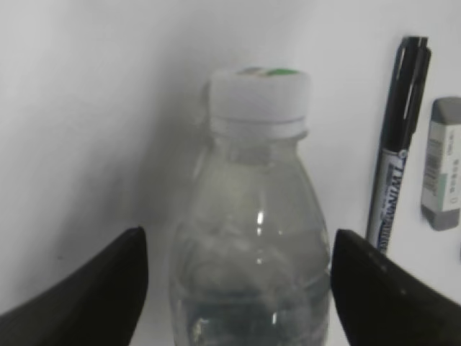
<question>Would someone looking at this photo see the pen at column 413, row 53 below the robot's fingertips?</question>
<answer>Nope</answer>
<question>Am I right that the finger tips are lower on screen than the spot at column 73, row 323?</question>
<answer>Nope</answer>
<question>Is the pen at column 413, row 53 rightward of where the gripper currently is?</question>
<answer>Yep</answer>
